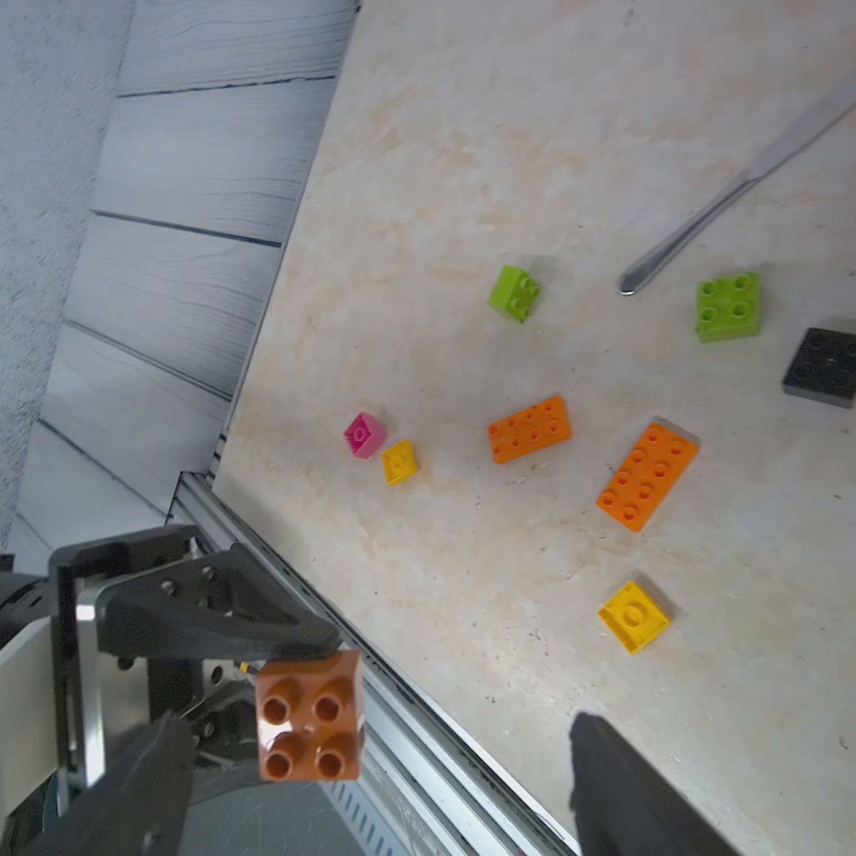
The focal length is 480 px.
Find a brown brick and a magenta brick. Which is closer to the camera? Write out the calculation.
Brown brick: at (307, 715), depth ~ 14.7 cm
Magenta brick: at (364, 433), depth ~ 48.6 cm
Depths: 14.7 < 48.6
Answer: brown brick
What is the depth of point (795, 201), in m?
0.290
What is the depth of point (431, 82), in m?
0.524
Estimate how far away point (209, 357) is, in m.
0.703
